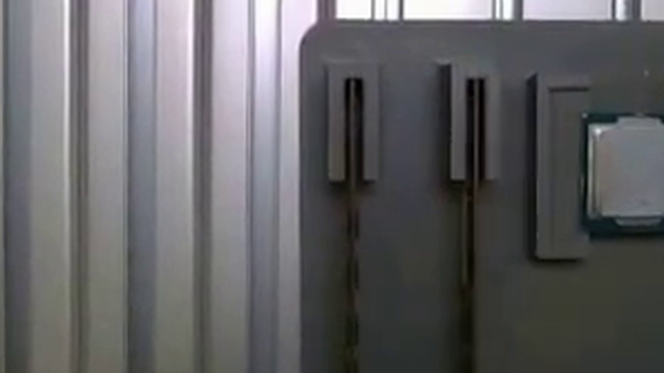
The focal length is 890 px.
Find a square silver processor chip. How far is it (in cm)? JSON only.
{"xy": [640, 155], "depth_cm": 27.2}
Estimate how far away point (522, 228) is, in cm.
28.3
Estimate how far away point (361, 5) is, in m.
0.286
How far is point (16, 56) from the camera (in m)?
0.283
